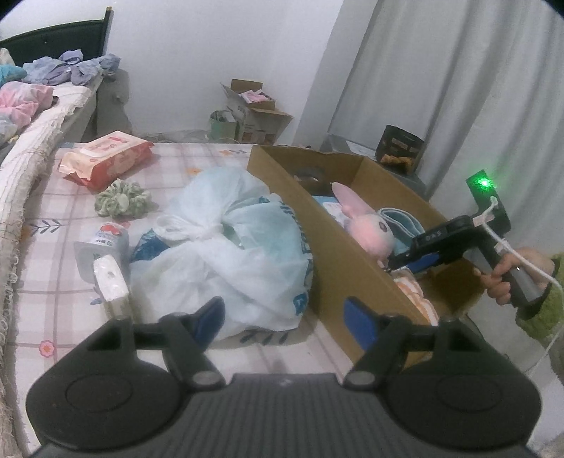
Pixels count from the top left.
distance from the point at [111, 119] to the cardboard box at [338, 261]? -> About 1.94 metres.
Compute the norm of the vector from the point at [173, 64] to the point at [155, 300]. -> About 1.86 metres.
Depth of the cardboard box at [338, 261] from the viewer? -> About 0.27 metres.
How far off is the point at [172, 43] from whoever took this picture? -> About 1.29 metres.
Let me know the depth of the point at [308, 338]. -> About 0.29 metres.
